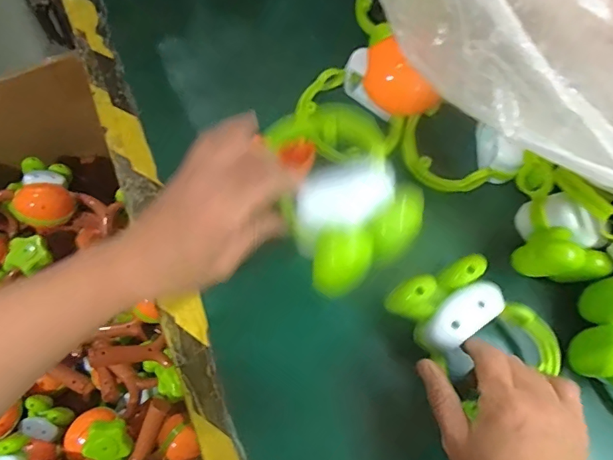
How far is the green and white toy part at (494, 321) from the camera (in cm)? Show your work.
Edge pixels: (464, 256), (556, 376)
True size ≈ 11.8 cm
Size in pixels = √((556 - 464)² + (376 - 256)²) = 151 px
Focal length ≈ 480 px
Depth = focal length · true size / size in pixels = 480 · 11.8 / 151 = 37.5 cm
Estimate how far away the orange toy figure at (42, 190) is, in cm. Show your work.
Edge pixels: (38, 159), (38, 230)
True size ≈ 13.2 cm
Size in pixels = 230 - 159 = 71 px
Depth = focal length · true size / size in pixels = 480 · 13.2 / 71 = 89.2 cm
